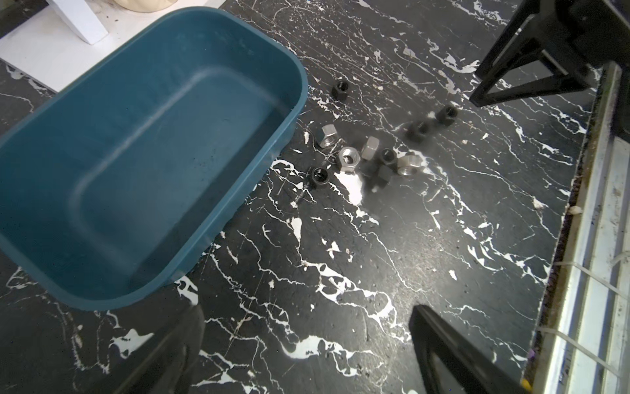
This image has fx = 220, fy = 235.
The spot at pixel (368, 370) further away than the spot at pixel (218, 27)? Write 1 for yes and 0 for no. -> 0
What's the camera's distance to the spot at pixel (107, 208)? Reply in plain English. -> From where the picture was taken, the spot at pixel (107, 208) is about 21.2 cm away.
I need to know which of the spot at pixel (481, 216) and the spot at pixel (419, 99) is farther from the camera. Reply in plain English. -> Of the spot at pixel (481, 216) and the spot at pixel (419, 99), the more distant from the viewpoint is the spot at pixel (419, 99).
